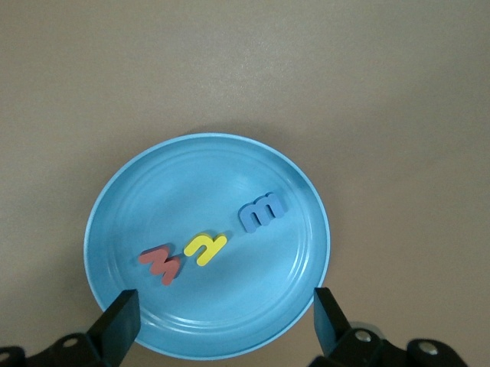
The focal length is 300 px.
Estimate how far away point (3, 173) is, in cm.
22.8
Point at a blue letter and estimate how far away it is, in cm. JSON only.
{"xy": [260, 212], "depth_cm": 25.0}
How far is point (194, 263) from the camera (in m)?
0.26
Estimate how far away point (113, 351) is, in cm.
12.0
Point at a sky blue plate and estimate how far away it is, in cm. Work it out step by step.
Location: (200, 184)
Opposite edges: (122, 167), (293, 324)
Apparent size = sqrt((293 - 122)^2 + (324 - 167)^2) = 232 px
Physical size: about 19.4 cm
Depth = focal length * physical size / apparent size = 300 * 19.4 / 232 = 25.1 cm
